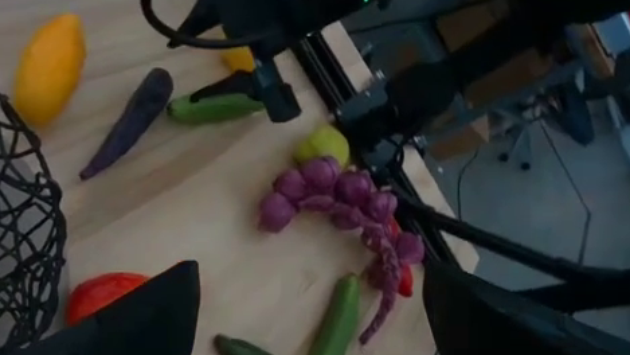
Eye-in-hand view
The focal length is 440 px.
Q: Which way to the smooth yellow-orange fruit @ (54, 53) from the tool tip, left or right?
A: left
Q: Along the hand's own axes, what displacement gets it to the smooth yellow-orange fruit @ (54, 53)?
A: 21.6 cm to the left, 5.3 cm up, 32.4 cm forward
